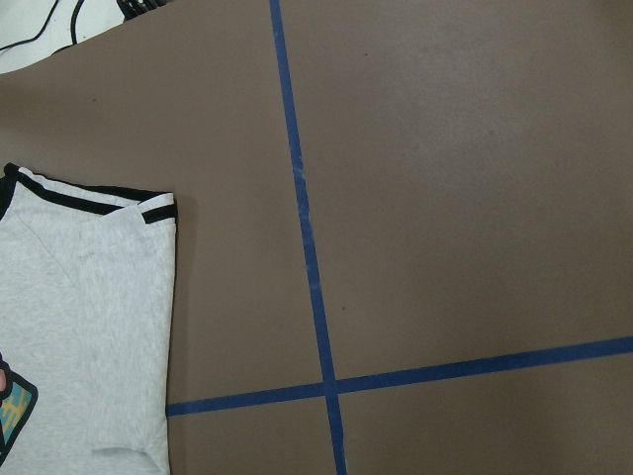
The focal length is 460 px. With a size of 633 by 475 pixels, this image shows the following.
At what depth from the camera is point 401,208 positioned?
1.170 ft

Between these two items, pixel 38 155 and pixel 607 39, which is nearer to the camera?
pixel 607 39

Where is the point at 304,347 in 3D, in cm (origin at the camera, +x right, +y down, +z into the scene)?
(-1.1, 8.8, 36.0)

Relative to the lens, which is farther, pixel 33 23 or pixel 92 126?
pixel 33 23

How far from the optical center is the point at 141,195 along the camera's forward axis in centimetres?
43.9

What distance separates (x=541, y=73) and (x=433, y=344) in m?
0.217

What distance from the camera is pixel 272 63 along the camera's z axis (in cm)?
42.1

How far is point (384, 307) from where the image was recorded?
0.346 meters

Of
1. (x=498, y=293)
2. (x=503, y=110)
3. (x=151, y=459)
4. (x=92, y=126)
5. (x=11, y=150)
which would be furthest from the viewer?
(x=11, y=150)

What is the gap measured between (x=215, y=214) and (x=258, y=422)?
180 mm

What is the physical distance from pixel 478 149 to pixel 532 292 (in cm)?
11.2

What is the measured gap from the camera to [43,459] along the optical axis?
42.0 cm

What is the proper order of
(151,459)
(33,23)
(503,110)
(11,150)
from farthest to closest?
(33,23) → (11,150) → (151,459) → (503,110)

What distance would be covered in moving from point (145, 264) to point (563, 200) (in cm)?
34.3

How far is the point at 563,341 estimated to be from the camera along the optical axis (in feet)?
0.998

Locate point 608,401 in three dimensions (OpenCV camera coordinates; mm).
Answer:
(186, 105, 291)

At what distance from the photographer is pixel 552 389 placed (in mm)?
302

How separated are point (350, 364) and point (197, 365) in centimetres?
13.4

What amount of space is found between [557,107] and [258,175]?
24.1 cm

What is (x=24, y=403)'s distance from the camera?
44.0 centimetres

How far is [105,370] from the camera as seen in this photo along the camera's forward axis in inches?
16.14

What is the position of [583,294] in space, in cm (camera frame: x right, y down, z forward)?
(17.8, 3.9, 30.6)

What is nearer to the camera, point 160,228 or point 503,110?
point 503,110
